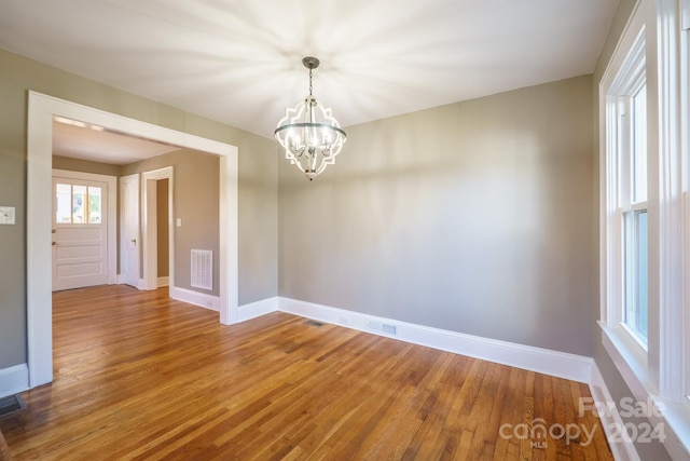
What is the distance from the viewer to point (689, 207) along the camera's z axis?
0.96m

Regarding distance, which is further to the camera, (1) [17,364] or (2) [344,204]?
(2) [344,204]

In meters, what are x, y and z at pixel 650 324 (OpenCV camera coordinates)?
(1.22, 0.38, 1.13)

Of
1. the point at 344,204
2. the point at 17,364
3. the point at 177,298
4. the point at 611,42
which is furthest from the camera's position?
the point at 177,298

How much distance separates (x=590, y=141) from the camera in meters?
2.22

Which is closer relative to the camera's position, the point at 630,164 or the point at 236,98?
the point at 630,164

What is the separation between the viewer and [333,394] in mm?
2104

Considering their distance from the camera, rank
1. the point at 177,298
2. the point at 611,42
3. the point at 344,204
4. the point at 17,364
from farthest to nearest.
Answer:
the point at 177,298
the point at 344,204
the point at 17,364
the point at 611,42

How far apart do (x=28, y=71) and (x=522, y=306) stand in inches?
172

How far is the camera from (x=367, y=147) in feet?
11.0

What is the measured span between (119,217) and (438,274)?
658cm

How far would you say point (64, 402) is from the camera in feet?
6.47

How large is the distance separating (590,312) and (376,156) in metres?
2.42

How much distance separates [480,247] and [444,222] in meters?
0.40

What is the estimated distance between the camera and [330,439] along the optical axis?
166 centimetres

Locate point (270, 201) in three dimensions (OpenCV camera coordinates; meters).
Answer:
(-1.08, -0.42, 4.07)

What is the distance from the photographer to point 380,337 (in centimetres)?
320

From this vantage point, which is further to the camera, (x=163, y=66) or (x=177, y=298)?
(x=177, y=298)

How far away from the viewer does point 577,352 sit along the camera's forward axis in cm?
227

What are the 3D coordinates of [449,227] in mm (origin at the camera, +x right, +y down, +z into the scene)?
(1036, -32, 2818)

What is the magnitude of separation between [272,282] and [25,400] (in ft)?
8.12

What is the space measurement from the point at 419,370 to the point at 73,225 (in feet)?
22.2

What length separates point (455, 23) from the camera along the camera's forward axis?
5.67 feet
